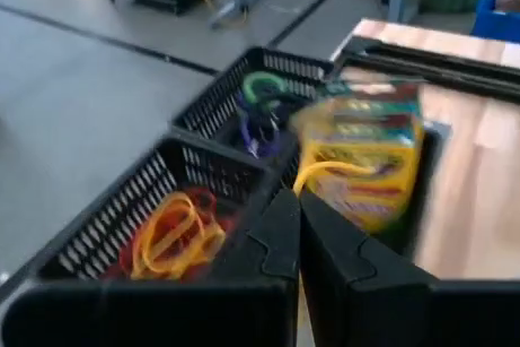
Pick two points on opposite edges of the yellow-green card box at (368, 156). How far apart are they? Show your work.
True size ≈ 8.0 cm
Edges: (299, 159), (420, 154)
Apparent size = √((420 - 299)² + (159 - 154)²) = 121 px
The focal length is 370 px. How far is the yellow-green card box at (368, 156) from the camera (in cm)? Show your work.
Distance from the camera = focal length · true size / apparent size = 370 · 8.0 / 121 = 24.5 cm
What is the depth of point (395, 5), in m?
2.085
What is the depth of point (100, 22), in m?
2.928
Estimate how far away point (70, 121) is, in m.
2.050
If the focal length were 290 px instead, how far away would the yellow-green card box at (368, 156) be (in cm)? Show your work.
Distance from the camera = focal length · true size / apparent size = 290 · 8.0 / 121 = 19.2 cm
